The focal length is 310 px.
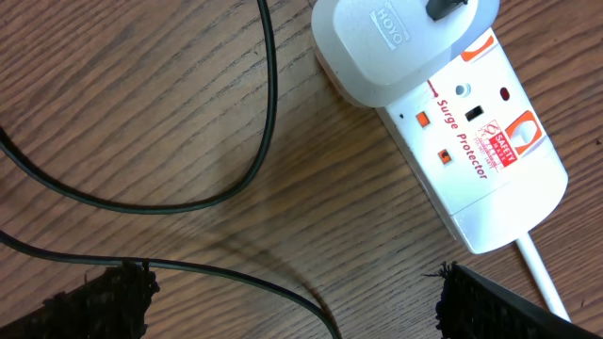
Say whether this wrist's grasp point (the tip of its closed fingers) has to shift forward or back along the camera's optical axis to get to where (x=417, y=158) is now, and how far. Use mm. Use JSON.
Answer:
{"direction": "forward", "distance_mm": 59}

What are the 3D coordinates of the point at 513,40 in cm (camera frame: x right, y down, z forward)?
(11.7, -7.0, 16.6)

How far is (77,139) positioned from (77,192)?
0.106ft

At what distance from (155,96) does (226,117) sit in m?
0.042

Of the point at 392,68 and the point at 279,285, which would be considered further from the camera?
the point at 279,285

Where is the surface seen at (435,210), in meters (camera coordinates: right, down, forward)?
(0.083, 0.026, 0.185)

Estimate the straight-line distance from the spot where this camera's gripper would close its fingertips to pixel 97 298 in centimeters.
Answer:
5.3

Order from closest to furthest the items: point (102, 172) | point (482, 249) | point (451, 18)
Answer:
point (451, 18)
point (482, 249)
point (102, 172)

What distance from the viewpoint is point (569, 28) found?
0.164 meters

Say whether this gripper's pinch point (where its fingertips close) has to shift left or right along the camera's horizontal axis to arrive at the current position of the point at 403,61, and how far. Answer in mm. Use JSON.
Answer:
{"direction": "right", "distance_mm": 39}

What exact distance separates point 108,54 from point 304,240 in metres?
0.155

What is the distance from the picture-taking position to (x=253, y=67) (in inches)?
6.68

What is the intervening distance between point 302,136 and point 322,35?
7.0cm

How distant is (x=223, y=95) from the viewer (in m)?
0.173

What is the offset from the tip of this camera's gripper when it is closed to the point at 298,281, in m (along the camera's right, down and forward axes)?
(0.000, 0.037, 0.100)

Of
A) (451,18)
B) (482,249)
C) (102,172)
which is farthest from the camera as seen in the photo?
(102,172)

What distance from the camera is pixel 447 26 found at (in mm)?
109

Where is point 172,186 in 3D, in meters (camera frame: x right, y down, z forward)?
(-0.076, 0.011, 0.183)

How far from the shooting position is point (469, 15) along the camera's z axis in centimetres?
10.9

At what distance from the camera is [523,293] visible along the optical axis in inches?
7.70

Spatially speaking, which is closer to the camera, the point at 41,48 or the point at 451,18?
the point at 451,18

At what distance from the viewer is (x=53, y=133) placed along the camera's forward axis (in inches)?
6.98

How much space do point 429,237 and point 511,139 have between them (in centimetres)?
7.3

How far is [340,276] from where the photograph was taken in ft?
0.637

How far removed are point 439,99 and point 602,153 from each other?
0.382ft

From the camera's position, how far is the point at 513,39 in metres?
0.166
